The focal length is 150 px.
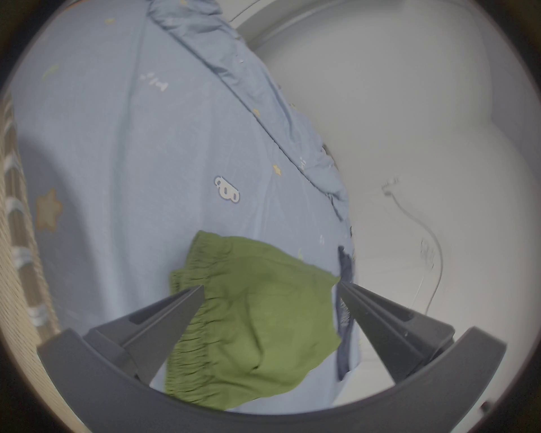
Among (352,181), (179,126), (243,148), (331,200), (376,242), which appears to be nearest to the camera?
(179,126)

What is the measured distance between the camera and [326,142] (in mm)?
1403

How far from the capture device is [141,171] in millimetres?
126

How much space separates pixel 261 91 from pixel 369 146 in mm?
1537

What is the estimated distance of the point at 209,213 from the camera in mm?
190

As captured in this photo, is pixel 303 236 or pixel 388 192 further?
pixel 388 192

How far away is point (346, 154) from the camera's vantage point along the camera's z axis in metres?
1.477

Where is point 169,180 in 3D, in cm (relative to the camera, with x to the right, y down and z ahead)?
(-12.3, -4.3, 15.3)

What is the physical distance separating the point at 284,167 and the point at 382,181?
1.239 metres

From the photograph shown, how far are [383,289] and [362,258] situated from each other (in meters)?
0.282

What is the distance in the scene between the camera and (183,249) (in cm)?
15.0

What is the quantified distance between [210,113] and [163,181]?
175mm

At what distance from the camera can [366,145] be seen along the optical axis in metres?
1.324

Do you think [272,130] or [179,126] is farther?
[272,130]

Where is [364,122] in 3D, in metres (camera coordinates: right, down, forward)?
(0.929, -0.926, 1.125)

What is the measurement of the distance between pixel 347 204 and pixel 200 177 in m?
0.924

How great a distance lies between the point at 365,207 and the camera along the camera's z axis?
114.2 centimetres

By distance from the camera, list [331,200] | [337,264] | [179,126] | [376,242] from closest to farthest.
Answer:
[179,126]
[337,264]
[331,200]
[376,242]

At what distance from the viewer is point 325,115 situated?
1.168 m

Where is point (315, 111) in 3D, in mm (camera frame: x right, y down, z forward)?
(426, -987, 1159)

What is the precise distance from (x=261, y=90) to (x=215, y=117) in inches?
9.48

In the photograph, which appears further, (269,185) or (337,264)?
(337,264)

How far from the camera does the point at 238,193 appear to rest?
245mm
